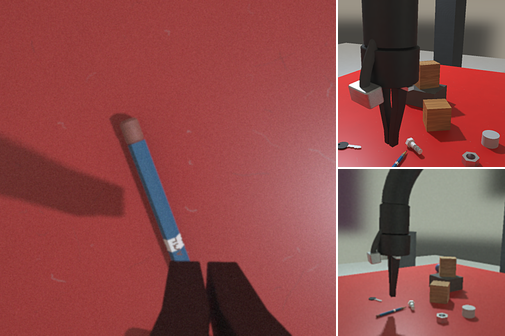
As far as I can tell, point (72, 248) is 5.4 inches from the camera.
From where the picture was taken, point (220, 55) is about 5.0 inches away.
Point (170, 198) and the pencil seen at (154, 189) are 0.4 inches apart.
The distance between the lens and the pencil seen at (154, 189) is 5.0 inches.
From the viewpoint of this photo, point (75, 271) is 5.5 inches away.
The estimated depth of point (170, 198) from the camera is 5.3 inches.
